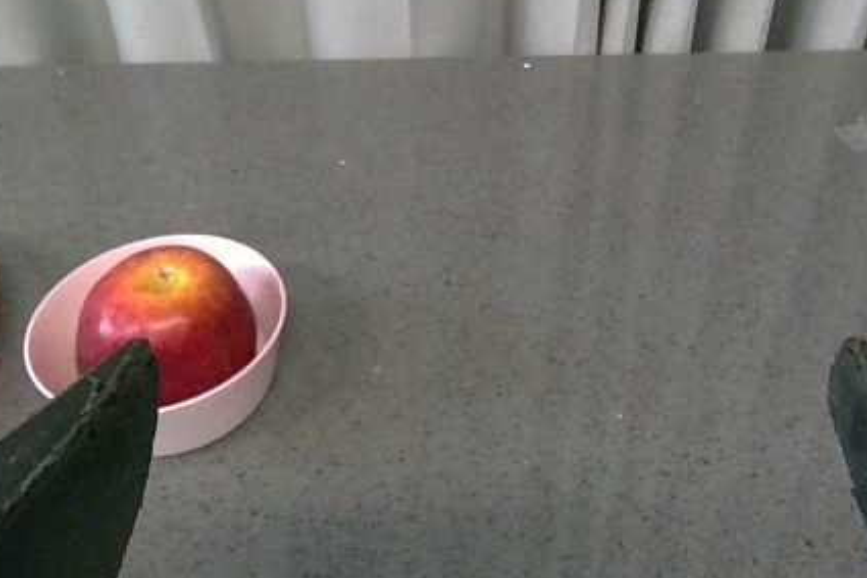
Input: From the gripper's perspective, how far above or below its aim is the bowl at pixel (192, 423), in cm?
Output: 20 cm down
Input: How much do the fingers need to go left or right to get in line with the apple, in cm?
Output: 12 cm to the left
Input: Depth of the apple from the viewer, in cm?
Output: roughly 35 cm
Input: How far in the gripper's pointing direction does the bowl lie beyond the fingertips, in cm?
Output: roughly 18 cm
Input: How far laterally do the gripper fingers have to travel to be aligned with the bowl, in cm?
Output: 11 cm to the left
